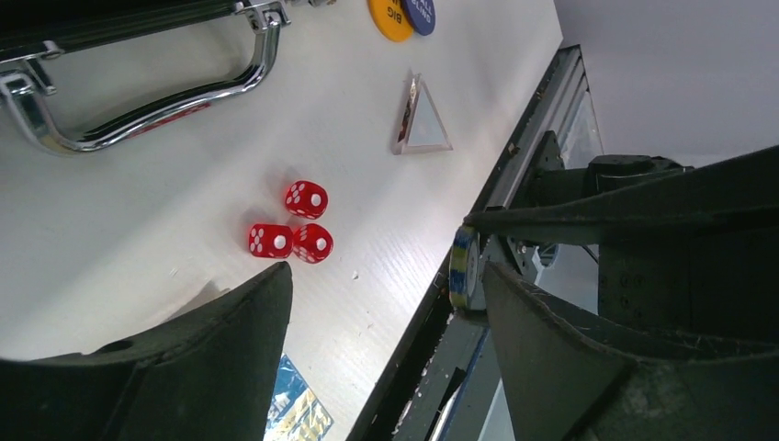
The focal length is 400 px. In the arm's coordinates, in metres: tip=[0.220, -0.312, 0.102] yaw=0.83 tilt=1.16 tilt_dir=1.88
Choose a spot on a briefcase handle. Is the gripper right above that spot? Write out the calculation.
Briefcase handle: pixel (25, 83)
Going straight down, the gripper lands at: (254, 261)
Offset right in the picture ≈ -0.096 m
Offset up in the picture ≈ 0.061 m
Picture right, in the arm's axes = (cos(yaw), sin(yaw)) = (cos(0.83), sin(0.83)) = (0.675, 0.738)
Picture up, in the arm's axes = (-sin(yaw), cos(yaw)) = (-0.738, 0.675)
Move = offset right × picture right + offset up × picture up = -0.096 × (0.675, 0.738) + 0.061 × (-0.738, 0.675) = (-0.110, -0.030) m
Goal = tip + move = (0.220, -0.312) + (-0.110, -0.030) = (0.110, -0.342) m
Distance to move = √((-0.110)² + (-0.030)²) = 0.114 m
Lined up (within 0.02 m)? 0.114 ≥ 0.02, so no
